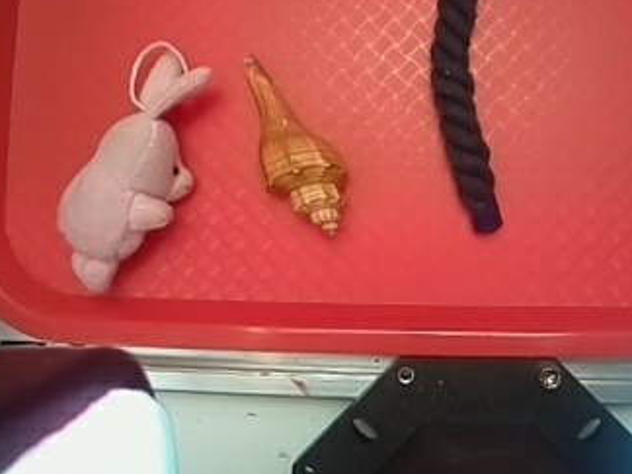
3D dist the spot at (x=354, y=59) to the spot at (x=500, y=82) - 7 cm.
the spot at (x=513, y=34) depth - 28 cm.
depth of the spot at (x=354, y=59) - 29 cm.
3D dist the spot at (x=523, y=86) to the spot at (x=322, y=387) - 17 cm.
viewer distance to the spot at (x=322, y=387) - 31 cm.
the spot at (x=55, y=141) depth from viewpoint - 31 cm.
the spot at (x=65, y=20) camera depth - 31 cm.
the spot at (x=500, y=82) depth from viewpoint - 28 cm.
